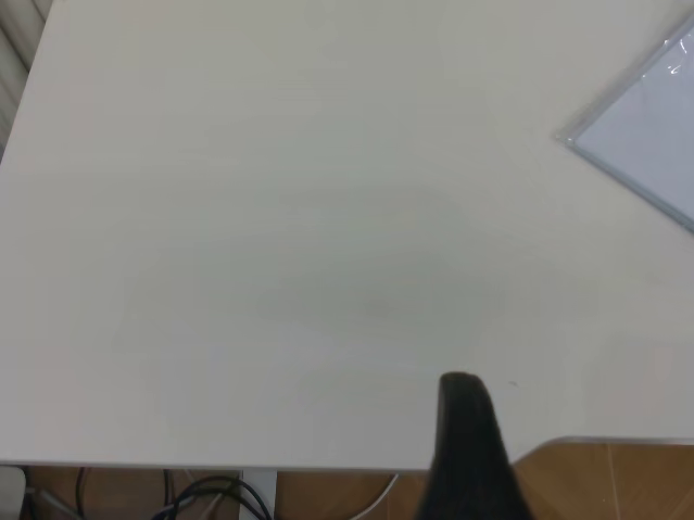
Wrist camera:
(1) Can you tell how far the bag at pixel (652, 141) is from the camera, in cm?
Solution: approx. 53.8 cm
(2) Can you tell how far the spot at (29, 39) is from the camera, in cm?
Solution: approx. 62.5 cm
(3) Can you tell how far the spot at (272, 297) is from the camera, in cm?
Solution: approx. 48.6 cm
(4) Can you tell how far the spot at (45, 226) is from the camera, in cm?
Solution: approx. 51.5 cm
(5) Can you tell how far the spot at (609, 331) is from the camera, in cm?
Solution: approx. 47.1 cm
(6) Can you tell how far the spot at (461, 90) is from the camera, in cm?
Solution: approx. 56.4 cm
